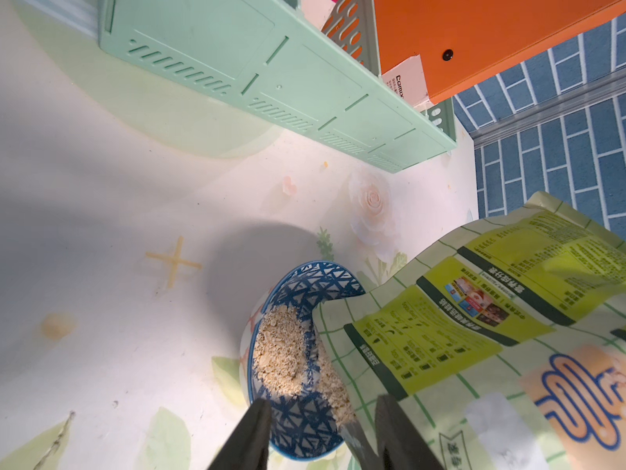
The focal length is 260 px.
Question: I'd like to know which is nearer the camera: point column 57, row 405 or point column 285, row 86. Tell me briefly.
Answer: Point column 57, row 405 is closer.

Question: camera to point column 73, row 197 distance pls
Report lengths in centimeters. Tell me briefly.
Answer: 15 centimetres, roughly.

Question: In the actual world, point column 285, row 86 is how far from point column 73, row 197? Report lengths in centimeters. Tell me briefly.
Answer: I'd say 15 centimetres.

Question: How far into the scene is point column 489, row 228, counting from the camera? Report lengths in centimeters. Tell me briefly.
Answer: 20 centimetres or so.

